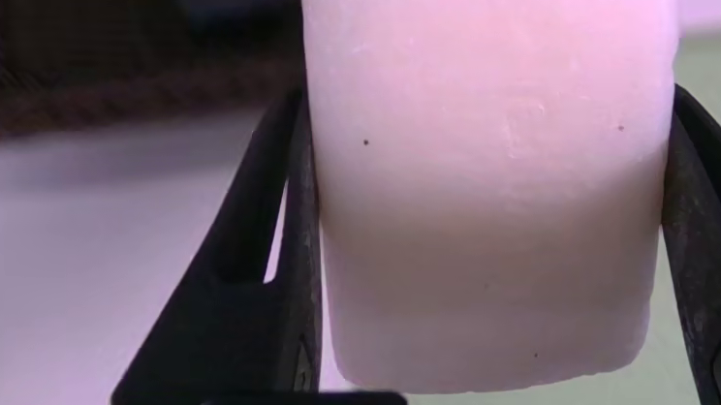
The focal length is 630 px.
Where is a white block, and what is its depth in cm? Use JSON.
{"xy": [491, 33], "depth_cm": 10.6}
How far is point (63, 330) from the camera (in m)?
0.304
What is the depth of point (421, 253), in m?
0.115
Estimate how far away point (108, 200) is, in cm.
31.7
